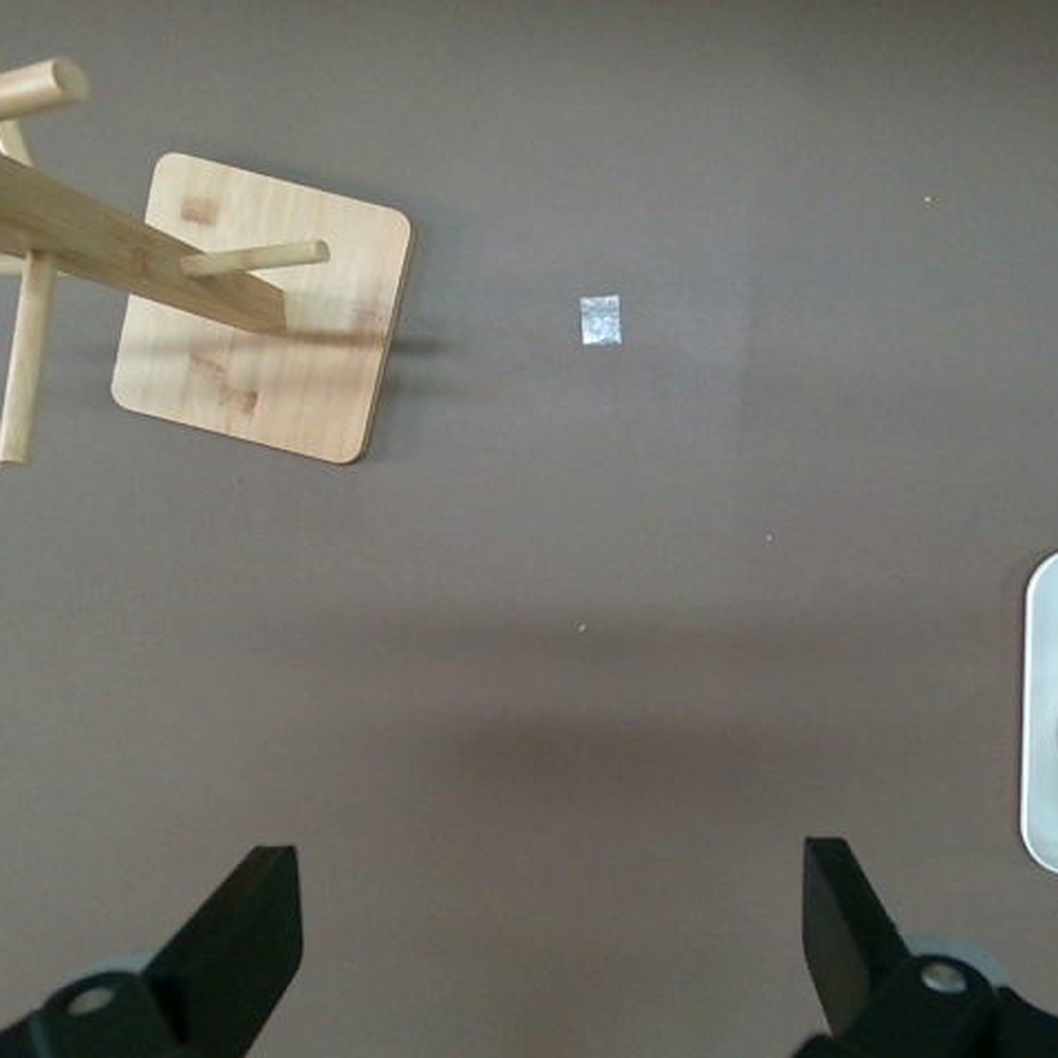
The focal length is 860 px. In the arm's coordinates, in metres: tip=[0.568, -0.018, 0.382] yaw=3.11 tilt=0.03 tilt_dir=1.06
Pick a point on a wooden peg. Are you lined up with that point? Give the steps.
Wooden peg: at (38, 276)
Going straight down, the gripper lands at: (604, 565)
Offset right in the picture: about -0.205 m
Offset up in the picture: about 0.145 m
Picture right, in the arm's axes = (cos(yaw), sin(yaw)) = (cos(3.11), sin(3.11)) = (-1.000, 0.032)
Picture up, in the arm's axes = (-sin(yaw), cos(yaw)) = (-0.032, -1.000)
Move = offset right * picture right + offset up * picture up = -0.205 * (-1.000, 0.032) + 0.145 * (-0.032, -1.000) = (0.200, -0.152) m
New position = tip + move = (0.568, -0.018) + (0.200, -0.152) = (0.768, -0.170) m
Length of the move = sqrt(0.200^2 + (-0.152)^2) = 0.251 m
Lined up (within 0.02 m)? 0.251 >= 0.02, so no
